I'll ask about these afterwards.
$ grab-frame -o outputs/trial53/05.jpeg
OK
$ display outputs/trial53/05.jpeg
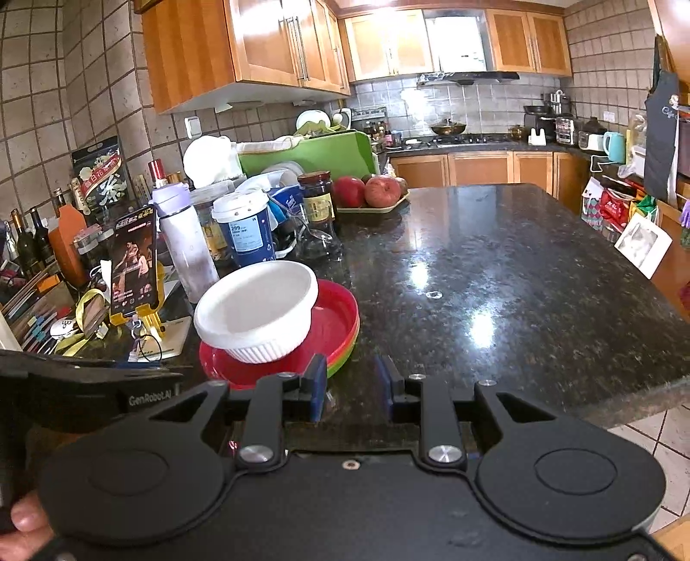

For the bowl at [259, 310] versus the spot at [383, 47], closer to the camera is the bowl at [259, 310].
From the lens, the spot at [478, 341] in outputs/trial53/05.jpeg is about 0.31 meters away.
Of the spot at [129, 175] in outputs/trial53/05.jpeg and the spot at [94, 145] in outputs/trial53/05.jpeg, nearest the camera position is the spot at [94, 145] in outputs/trial53/05.jpeg.
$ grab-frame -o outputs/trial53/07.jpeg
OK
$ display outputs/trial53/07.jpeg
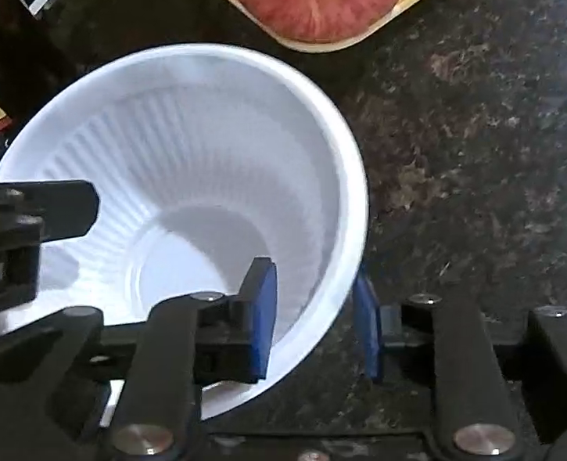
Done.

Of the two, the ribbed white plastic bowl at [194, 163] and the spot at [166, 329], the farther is the ribbed white plastic bowl at [194, 163].
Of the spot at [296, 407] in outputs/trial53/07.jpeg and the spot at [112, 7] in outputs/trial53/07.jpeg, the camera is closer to the spot at [296, 407] in outputs/trial53/07.jpeg.
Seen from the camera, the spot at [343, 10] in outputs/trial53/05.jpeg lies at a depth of 2.04 meters.
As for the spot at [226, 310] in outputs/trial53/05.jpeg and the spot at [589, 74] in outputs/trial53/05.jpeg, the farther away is the spot at [589, 74] in outputs/trial53/05.jpeg.
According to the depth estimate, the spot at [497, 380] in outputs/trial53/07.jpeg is 0.07 meters from the camera.
